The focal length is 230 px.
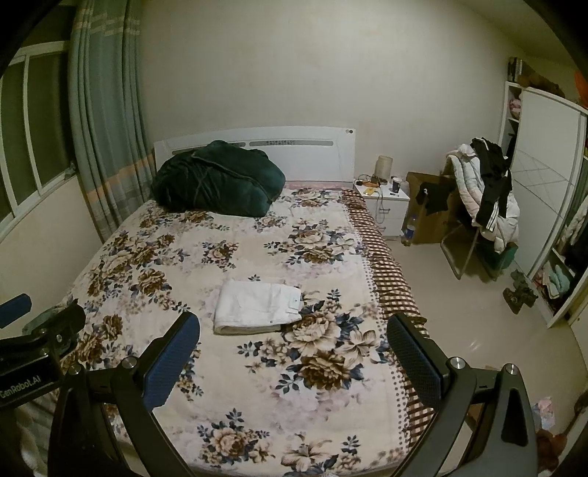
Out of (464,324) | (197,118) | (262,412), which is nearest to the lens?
(262,412)

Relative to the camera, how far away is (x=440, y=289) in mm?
1399

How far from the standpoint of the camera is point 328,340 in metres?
0.67

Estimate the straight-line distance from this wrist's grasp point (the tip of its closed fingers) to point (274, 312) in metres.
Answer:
0.62

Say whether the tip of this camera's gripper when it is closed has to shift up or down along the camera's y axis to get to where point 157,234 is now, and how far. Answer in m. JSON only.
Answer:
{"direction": "up", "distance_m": 0.126}

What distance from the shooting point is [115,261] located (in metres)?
0.94

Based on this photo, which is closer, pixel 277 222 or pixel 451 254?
pixel 277 222

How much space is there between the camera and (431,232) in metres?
1.70

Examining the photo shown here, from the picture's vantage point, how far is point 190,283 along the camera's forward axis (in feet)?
2.81

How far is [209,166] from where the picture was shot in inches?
50.57

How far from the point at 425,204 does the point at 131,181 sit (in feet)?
7.87

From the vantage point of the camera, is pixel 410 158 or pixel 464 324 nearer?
pixel 464 324

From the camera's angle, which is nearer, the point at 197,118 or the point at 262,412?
the point at 262,412

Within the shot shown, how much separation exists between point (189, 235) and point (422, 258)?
5.780 ft

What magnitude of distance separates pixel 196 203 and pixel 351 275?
0.99m

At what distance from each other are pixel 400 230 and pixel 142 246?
6.264 ft

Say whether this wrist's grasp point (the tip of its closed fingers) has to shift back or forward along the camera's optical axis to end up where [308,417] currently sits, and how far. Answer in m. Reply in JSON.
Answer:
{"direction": "forward", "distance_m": 0.357}

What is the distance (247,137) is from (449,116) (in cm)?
183.3

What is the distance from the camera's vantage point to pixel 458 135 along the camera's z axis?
1.49 metres

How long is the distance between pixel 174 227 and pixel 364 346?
1.15 m

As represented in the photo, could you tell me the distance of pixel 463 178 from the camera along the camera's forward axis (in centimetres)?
126.2

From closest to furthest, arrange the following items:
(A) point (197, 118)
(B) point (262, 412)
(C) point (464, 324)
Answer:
(B) point (262, 412), (C) point (464, 324), (A) point (197, 118)

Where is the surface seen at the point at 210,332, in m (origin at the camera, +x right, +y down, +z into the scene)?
(-0.272, 0.281, 0.686)

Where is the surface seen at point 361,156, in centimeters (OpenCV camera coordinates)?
(59.3, -78.3, 169.9)

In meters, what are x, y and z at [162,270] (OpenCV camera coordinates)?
(-0.587, 0.097, 0.904)

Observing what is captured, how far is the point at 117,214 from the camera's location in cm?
130.7

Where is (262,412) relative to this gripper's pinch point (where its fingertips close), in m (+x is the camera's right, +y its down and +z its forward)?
(-0.080, 0.412, 0.367)
